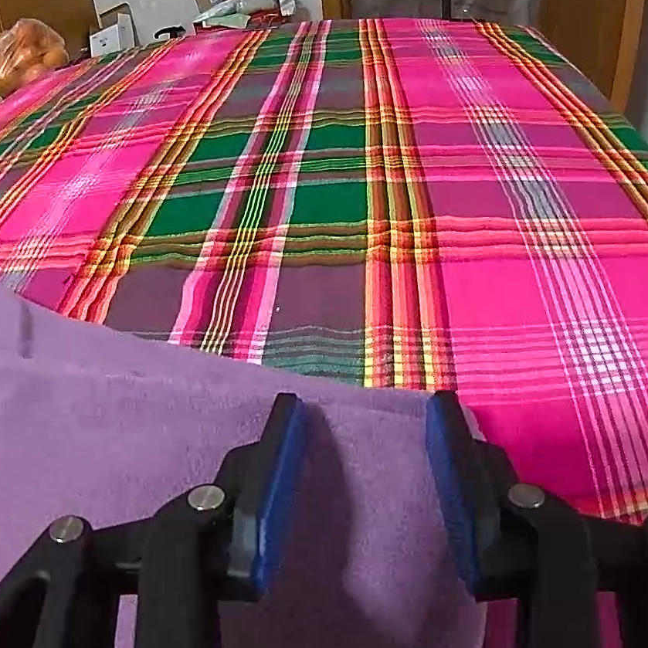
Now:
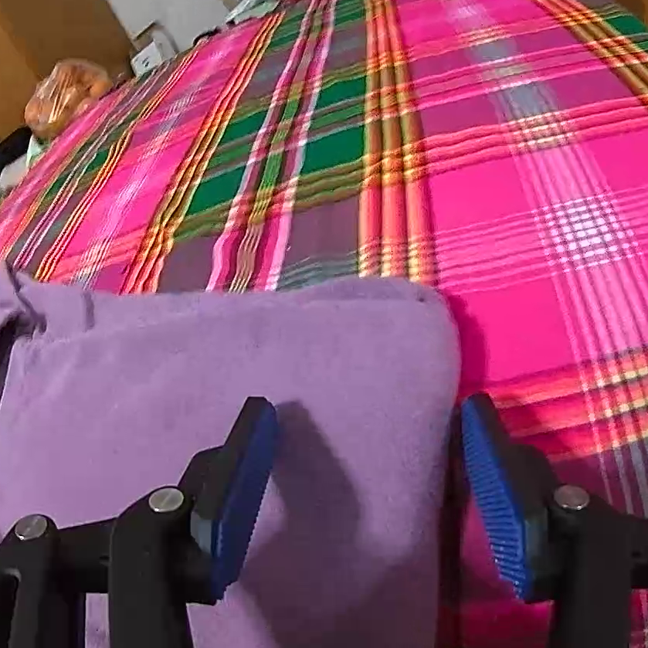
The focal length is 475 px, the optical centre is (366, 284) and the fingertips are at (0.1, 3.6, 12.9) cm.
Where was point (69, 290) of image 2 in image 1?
out of view
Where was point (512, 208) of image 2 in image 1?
[530, 318]
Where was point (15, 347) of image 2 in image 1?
out of view
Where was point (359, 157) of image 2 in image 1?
[361, 219]
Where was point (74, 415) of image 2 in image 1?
[7, 463]
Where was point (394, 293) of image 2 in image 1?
[427, 411]
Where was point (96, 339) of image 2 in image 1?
[40, 375]
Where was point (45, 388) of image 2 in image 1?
out of view
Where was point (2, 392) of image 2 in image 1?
out of view
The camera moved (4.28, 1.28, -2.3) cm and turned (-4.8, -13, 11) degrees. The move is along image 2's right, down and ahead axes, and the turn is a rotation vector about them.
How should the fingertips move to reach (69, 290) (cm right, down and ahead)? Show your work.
In image 1: out of view, so can't triangulate
Depth by eye ≈ 22.3 cm
Right of the camera ≈ -16.2 cm
Down from the camera ≈ 0.3 cm
Offset = (right, down, depth) − fingertips = (-16.2, 0.3, 22.3) − (0.1, 3.6, 12.9) = (-16.3, -3.3, 9.4) cm
If I closed now, would that point be between the fingertips? no
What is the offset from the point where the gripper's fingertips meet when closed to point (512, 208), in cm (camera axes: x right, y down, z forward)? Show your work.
In image 1: (530, 318)
Lens distortion: small
With the camera's turn undone = (530, 318) rotated by (4.8, 13, -11) degrees = (663, 233)
Disparity in x = 663 − 512 = 151 px
Pixels from centre = 663 − 366 = 297 px
Depth = (focal length × move right − pixels from centre × move ahead) ÷ disparity = (475 × 4.28 − 297 × (-2.3)) ÷ 151 = (2033 − (-683.1)) ÷ 151 = 2716.1 ÷ 151 = 18.0 cm
Right of the camera ≈ 5.7 cm
Down from the camera ≈ -3.0 cm
Offset = (right, down, depth) − fingertips = (5.7, -3.0, 18.0) − (0.1, 3.6, 12.9) = (5.6, -6.6, 5.1) cm
If I closed now, would that point be between the fingertips? no
